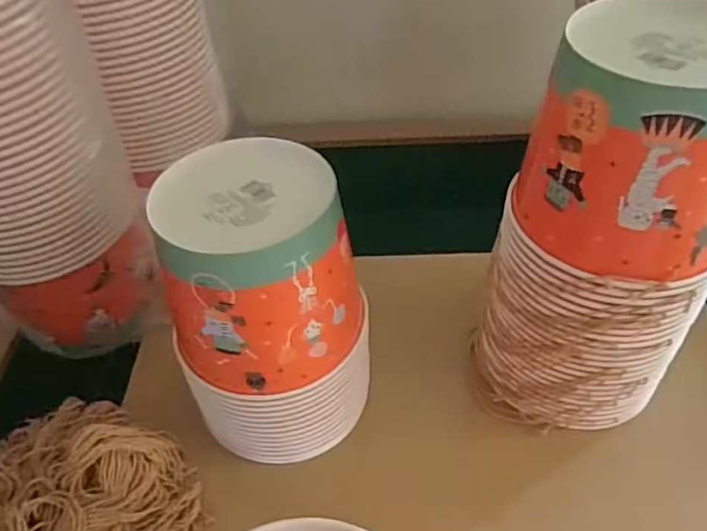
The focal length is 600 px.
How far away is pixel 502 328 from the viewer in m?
0.513

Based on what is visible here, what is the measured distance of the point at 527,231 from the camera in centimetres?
44.5

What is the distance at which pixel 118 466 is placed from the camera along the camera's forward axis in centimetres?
44.1

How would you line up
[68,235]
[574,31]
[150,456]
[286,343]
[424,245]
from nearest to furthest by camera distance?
[574,31] → [286,343] → [150,456] → [68,235] → [424,245]

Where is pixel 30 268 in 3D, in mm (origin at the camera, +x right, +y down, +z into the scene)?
(-279, 4, 517)

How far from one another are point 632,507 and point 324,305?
0.301 metres

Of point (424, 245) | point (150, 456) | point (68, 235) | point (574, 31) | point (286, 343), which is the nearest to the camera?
point (574, 31)

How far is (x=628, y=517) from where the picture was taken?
1.532ft

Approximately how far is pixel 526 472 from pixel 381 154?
0.363 m

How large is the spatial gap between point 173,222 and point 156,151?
22.1cm

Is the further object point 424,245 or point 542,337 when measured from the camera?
point 424,245

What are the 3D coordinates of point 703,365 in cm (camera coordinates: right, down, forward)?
(33.6, 9.7, 57.3)

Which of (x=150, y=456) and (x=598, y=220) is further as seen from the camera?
(x=150, y=456)

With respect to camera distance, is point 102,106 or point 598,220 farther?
point 102,106

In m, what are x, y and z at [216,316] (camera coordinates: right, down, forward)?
(-0.093, 0.036, 0.406)

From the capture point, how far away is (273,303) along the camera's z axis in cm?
39.7

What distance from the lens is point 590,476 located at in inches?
19.44

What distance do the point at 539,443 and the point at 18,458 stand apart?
1.438 feet

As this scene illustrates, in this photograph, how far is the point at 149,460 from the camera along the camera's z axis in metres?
0.462

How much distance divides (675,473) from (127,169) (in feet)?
1.796

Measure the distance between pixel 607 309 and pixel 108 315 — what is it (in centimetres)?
45.2

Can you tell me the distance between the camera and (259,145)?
458 millimetres

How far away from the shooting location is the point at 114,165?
0.523 m
